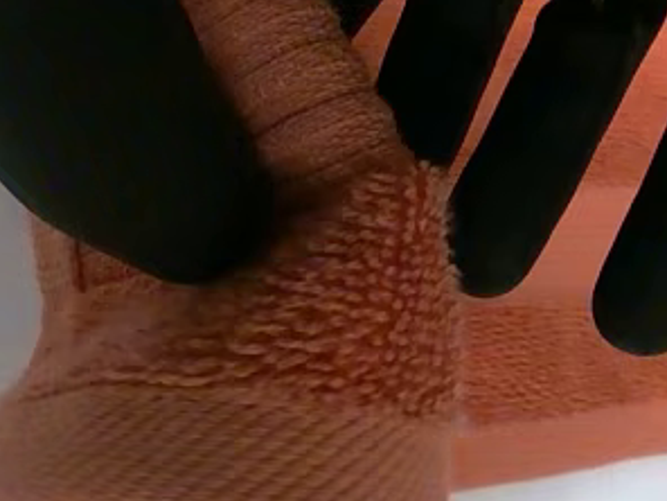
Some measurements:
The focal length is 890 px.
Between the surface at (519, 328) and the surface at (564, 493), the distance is five centimetres.
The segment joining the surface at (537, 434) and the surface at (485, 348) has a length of three centimetres.
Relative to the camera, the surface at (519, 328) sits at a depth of twenty-three centimetres.
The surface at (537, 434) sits twenty-three centimetres from the camera.
